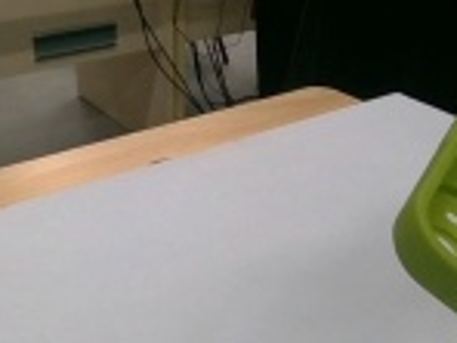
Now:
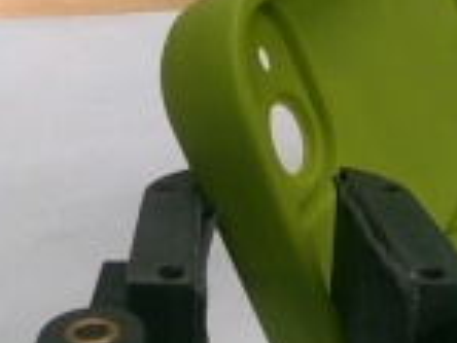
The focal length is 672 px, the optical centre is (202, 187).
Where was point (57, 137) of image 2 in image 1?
[213, 274]
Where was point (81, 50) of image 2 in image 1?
[213, 183]
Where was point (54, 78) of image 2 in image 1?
[196, 216]
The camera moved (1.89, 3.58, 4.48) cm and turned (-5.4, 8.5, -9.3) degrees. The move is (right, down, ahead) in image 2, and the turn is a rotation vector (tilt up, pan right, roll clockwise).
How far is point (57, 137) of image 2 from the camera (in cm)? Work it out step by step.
Same point in image 1: (213, 274)
Lens distortion: small
Corrected for the turn = (213, 274) rotated by (5.4, -8.5, 9.3) degrees = (104, 203)
Parallax in y = 203 - 137 = 66 px
Pixels from centre = 203 - 187 = 16 px
Depth = (focal length * move down - pixels from centre * move ahead) / parallax = (672 * 3.58 - 16 * 4.48) / 66 = (2405.76 - 71.68) / 66 = 2334.08 / 66 = 35.4 cm
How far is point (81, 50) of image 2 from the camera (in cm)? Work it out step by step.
Same point in image 1: (213, 183)
Lens distortion: small
Corrected for the turn = (213, 183) rotated by (5.4, -8.5, 9.3) degrees = (119, 113)
Parallax in y = 113 - 50 = 63 px
Pixels from centre = 113 - 187 = -74 px
Depth = (focal length * move down - pixels from centre * move ahead) / parallax = (672 * 3.58 - (-74) * 4.48) / 63 = (2405.76 - (-331.52)) / 63 = 2737.28 / 63 = 43.4 cm
